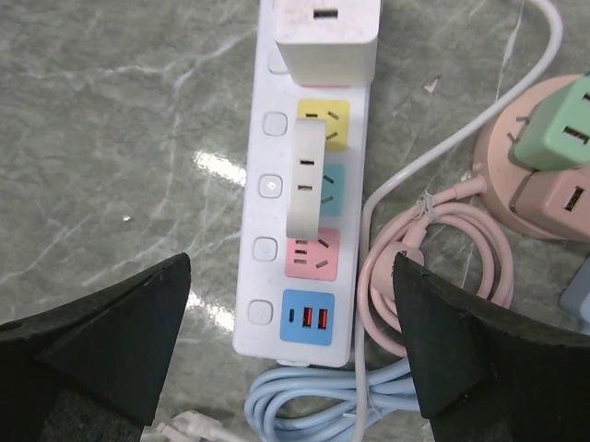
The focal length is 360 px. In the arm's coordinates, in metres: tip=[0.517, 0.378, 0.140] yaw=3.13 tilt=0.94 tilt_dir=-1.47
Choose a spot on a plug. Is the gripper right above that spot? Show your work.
Plug: at (554, 142)
Going straight down, the gripper lands at: (316, 255)
Gap right in the image ≈ 0.124 m
Gap up in the image ≈ 0.058 m
Image right, in the arm's axes = (cos(yaw), sin(yaw)) = (cos(3.13), sin(3.13)) = (-1.000, 0.012)
Image up, in the arm's axes = (-sin(yaw), cos(yaw)) = (-0.012, -1.000)
Move = gap right * image right + gap up * image up = 0.124 * (-1.000, 0.012) + 0.058 * (-0.012, -1.000) = (-0.125, -0.057) m
Goal = tip + move = (0.517, 0.378) + (-0.125, -0.057) = (0.392, 0.321) m
Distance to move = sqrt((-0.125)^2 + (-0.057)^2) = 0.137 m
Lined up (within 0.02 m)? 0.137 >= 0.02, so no
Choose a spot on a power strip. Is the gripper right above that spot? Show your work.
Power strip: at (296, 283)
Going straight down, the gripper lands at: (316, 255)
Gap right in the image ≈ -0.013 m
Gap up in the image ≈ -0.018 m
Image right, in the arm's axes = (cos(yaw), sin(yaw)) = (cos(3.13), sin(3.13)) = (-1.000, 0.012)
Image up, in the arm's axes = (-sin(yaw), cos(yaw)) = (-0.012, -1.000)
Move = gap right * image right + gap up * image up = -0.013 * (-1.000, 0.012) + (-0.018) * (-0.012, -1.000) = (0.013, 0.018) m
Goal = tip + move = (0.517, 0.378) + (0.013, 0.018) = (0.530, 0.396) m
Distance to move = sqrt(0.013^2 + 0.018^2) = 0.022 m
Lined up (within 0.02 m)? 0.022 >= 0.02, so no
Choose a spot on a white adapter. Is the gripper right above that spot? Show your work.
White adapter: at (324, 37)
Going straight down, the gripper lands at: (316, 255)
Gap right in the image ≈ 0.012 m
Gap up in the image ≈ 0.113 m
Image right, in the arm's axes = (cos(yaw), sin(yaw)) = (cos(3.13), sin(3.13)) = (-1.000, 0.012)
Image up, in the arm's axes = (-sin(yaw), cos(yaw)) = (-0.012, -1.000)
Move = gap right * image right + gap up * image up = 0.012 * (-1.000, 0.012) + 0.113 * (-0.012, -1.000) = (-0.013, -0.113) m
Goal = tip + move = (0.517, 0.378) + (-0.013, -0.113) = (0.504, 0.265) m
Distance to move = sqrt((-0.013)^2 + (-0.113)^2) = 0.114 m
Lined up (within 0.02 m)? 0.114 >= 0.02, so no
